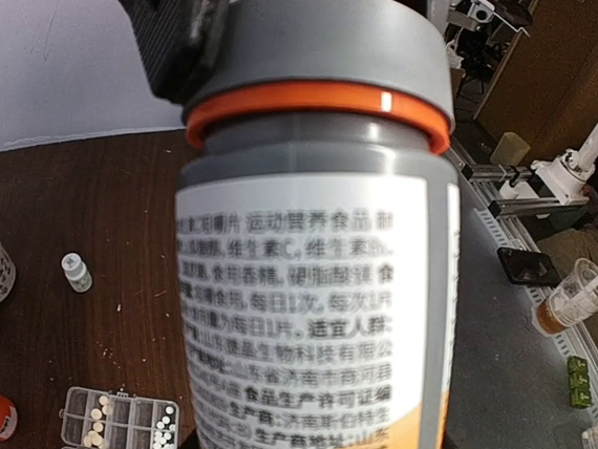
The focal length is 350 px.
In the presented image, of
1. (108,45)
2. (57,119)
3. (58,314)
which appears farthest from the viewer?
(57,119)

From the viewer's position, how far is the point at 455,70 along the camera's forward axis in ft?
2.518

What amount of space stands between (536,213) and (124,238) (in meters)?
0.838

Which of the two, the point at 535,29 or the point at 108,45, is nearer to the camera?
the point at 108,45

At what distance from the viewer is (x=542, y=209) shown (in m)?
0.701

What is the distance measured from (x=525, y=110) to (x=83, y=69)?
281.5cm

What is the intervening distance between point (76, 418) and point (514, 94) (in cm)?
308.8

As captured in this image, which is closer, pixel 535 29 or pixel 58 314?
pixel 58 314

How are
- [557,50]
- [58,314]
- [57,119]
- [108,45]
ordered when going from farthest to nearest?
[557,50] → [57,119] → [108,45] → [58,314]

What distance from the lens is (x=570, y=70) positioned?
5.933 feet

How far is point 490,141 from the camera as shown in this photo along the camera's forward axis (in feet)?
8.506

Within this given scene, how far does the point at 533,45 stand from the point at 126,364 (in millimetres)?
3031

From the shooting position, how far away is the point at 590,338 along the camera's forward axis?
49.1 cm

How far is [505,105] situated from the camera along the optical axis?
2444 mm

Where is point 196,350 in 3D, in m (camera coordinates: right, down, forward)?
(-0.015, 0.018, 0.048)

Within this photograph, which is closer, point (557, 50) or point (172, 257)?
point (172, 257)

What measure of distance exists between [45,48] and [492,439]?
0.939 meters

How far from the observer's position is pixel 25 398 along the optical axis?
287mm

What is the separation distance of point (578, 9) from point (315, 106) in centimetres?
289.6

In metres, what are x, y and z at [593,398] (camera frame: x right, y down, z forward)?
(0.504, 0.293, 0.406)

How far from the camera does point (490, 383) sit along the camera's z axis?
408 mm

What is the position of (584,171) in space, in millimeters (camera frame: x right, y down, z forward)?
(739, -148, 703)

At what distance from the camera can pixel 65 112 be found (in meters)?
0.582
